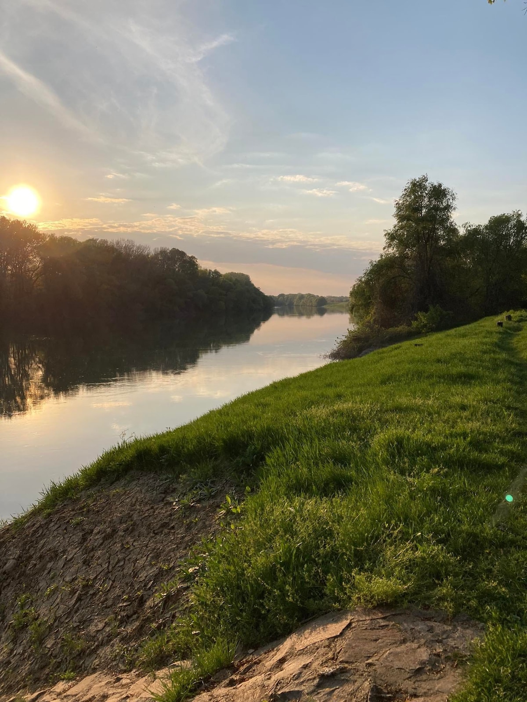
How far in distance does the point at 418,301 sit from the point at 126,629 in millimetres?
36197

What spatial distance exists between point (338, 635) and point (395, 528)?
1.18 m

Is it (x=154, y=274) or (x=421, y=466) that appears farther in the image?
(x=154, y=274)

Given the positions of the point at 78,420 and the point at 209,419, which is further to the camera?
the point at 78,420

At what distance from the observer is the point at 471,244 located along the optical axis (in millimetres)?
43688

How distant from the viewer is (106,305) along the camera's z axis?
6675cm

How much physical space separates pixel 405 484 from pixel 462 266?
41251mm

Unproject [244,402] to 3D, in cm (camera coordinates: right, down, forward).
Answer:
(-43, 120, 1062)

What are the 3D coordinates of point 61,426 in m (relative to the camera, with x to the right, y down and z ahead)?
(-6.81, 2.54, 15.42)

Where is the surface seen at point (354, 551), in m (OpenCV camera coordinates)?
(0.73, 1.61, 3.67)

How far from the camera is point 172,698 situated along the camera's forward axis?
2918 mm

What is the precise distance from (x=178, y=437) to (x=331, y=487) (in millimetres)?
3257

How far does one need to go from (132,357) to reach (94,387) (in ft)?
34.1

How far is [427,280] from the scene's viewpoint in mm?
37312

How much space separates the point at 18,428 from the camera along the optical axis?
15148 millimetres

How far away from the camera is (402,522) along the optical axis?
3941mm

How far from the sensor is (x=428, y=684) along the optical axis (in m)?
2.45

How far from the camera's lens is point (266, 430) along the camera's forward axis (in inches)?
280

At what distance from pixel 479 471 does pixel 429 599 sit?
95.0 inches

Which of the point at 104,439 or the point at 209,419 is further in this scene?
the point at 104,439

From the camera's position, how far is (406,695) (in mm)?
2391

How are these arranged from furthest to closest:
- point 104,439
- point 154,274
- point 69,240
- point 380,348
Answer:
point 154,274, point 69,240, point 380,348, point 104,439

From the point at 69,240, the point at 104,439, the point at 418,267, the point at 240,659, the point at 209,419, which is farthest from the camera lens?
the point at 69,240
